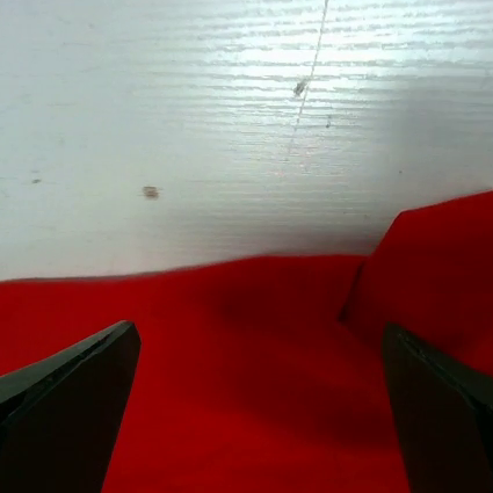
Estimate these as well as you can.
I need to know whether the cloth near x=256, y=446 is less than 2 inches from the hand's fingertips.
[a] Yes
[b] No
[b] No
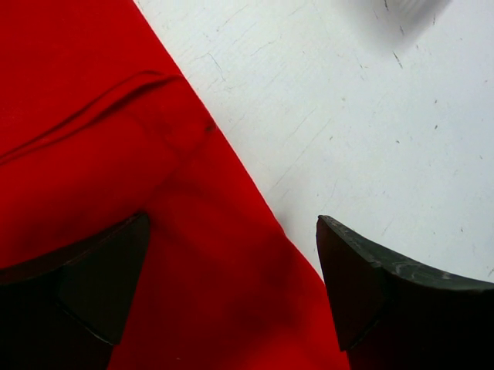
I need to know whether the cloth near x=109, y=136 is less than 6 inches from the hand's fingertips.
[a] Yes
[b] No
[a] Yes
